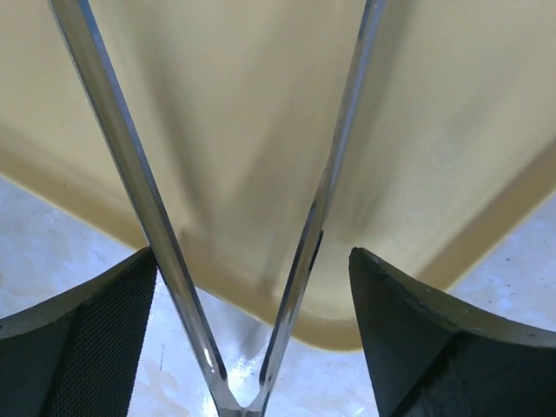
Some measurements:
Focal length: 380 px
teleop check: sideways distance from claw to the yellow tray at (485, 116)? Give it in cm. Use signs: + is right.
8.3
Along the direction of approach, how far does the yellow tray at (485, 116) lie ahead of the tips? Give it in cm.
2.9
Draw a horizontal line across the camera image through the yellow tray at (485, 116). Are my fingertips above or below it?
below
